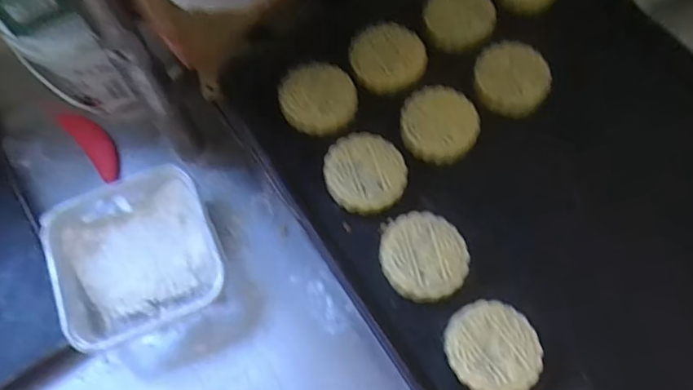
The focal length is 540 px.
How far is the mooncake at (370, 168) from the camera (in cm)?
49.2
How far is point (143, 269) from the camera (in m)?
0.526
